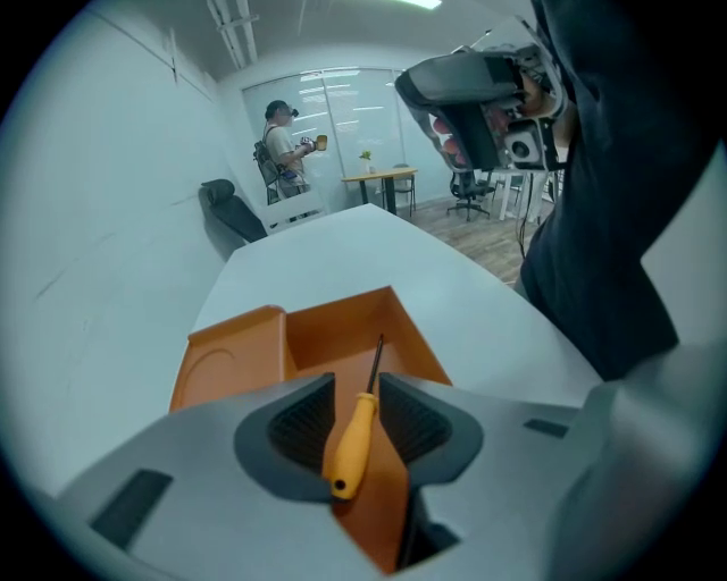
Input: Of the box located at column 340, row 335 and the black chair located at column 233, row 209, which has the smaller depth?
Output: The box is nearer.
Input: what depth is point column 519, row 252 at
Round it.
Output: The depth is 135 centimeters.
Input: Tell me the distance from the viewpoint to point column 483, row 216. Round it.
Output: Depth: 203 centimeters.
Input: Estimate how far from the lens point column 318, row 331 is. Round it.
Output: 22 centimeters from the camera.
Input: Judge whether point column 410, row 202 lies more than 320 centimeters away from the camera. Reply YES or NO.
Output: NO
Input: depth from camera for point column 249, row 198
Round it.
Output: Point column 249, row 198 sits about 164 centimeters away.
